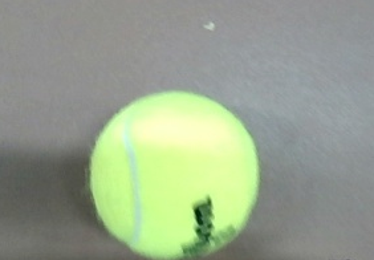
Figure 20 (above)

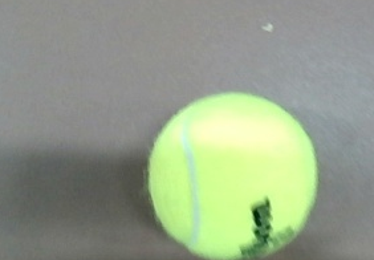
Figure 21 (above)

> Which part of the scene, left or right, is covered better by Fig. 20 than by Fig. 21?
Right.
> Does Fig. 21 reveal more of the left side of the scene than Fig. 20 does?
Yes.
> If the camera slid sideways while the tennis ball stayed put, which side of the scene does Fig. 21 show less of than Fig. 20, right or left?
Right.
